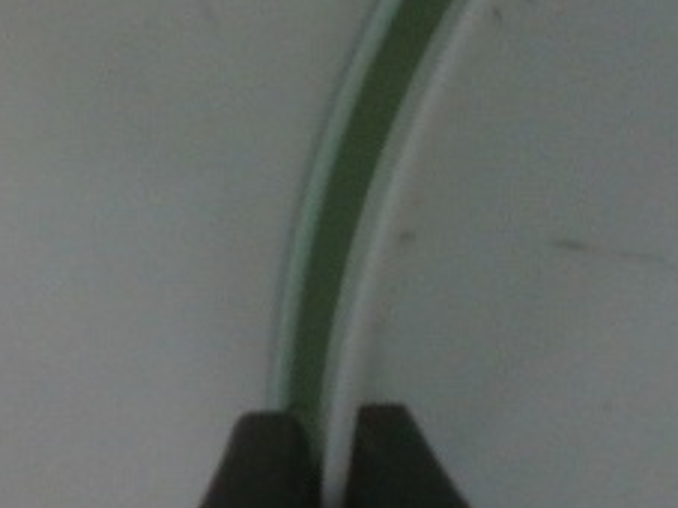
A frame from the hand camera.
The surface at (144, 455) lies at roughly 163 mm from the camera.
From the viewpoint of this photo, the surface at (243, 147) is 163 mm away.
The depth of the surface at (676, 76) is 151 mm.
